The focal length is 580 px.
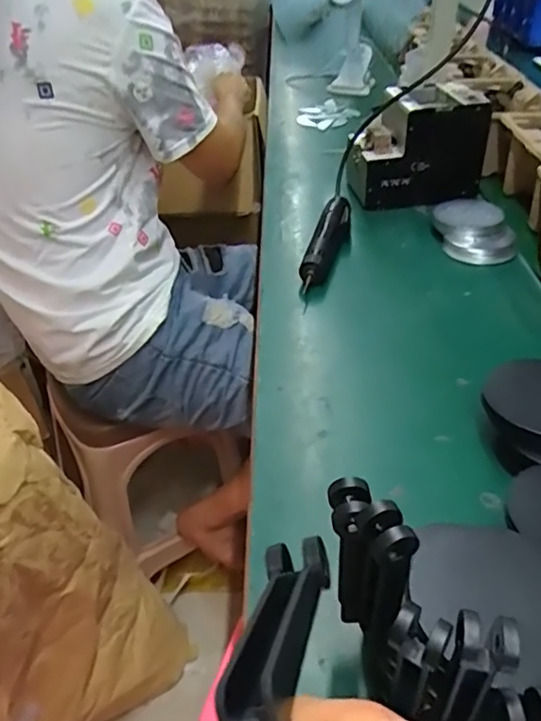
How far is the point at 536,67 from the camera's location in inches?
68.61

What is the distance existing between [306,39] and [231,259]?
0.798 m

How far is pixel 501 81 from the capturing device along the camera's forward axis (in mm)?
1085

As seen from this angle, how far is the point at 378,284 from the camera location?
2.368ft

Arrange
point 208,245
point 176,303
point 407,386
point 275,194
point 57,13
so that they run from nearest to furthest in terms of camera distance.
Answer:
1. point 407,386
2. point 57,13
3. point 176,303
4. point 275,194
5. point 208,245

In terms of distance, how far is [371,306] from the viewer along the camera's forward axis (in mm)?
679

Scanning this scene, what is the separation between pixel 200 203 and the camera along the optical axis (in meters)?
1.103

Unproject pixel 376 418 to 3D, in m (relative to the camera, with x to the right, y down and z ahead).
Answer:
(0.098, 0.054, 0.533)

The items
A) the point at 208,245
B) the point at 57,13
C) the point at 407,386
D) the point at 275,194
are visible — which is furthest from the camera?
the point at 208,245

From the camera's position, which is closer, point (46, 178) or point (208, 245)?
point (46, 178)

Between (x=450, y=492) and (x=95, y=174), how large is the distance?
1.965ft

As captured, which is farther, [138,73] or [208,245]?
[208,245]

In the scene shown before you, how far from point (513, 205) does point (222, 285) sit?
0.514 m

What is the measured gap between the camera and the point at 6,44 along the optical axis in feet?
2.309

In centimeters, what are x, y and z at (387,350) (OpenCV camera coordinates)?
(12.4, -1.1, 61.2)

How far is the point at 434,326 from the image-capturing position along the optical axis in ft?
2.135

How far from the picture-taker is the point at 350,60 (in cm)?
140.9

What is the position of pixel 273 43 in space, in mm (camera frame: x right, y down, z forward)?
(11, -1081, 1974)

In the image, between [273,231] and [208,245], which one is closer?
[273,231]

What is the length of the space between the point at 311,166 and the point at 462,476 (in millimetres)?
710

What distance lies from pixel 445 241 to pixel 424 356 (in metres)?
0.258

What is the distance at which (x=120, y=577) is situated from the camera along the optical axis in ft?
3.161

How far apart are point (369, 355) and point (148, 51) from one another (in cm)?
46.8
